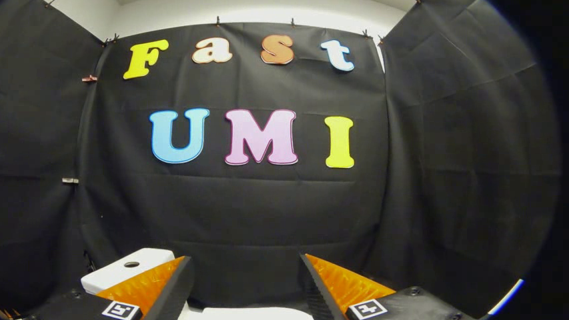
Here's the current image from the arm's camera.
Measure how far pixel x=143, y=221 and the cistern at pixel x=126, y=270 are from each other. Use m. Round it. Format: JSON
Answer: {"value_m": 0.54}
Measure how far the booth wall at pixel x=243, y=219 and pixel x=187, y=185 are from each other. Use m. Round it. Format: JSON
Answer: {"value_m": 0.31}
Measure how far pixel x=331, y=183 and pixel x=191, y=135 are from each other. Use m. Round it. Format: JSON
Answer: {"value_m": 0.73}
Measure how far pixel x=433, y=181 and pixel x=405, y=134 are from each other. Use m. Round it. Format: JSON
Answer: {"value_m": 0.35}
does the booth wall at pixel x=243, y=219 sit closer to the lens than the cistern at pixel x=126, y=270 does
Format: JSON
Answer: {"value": false}
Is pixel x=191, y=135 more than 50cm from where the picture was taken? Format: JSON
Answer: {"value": true}
